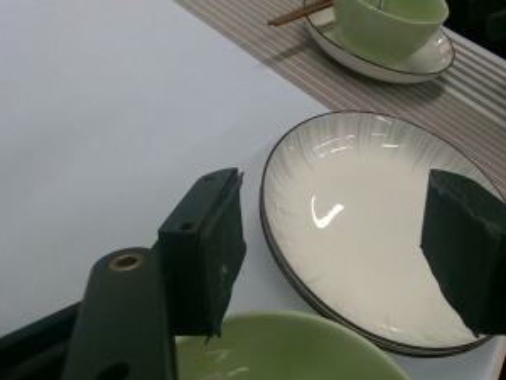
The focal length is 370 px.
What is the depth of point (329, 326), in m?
0.137
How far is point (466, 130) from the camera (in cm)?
38.0
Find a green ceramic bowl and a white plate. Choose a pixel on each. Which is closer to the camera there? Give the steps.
Green ceramic bowl: at (383, 36), depth ≈ 35.3 cm
White plate: at (351, 162), depth ≈ 28.7 cm
Compare the depths: 28.7 < 35.3
Answer: white plate
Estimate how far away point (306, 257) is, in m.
0.227
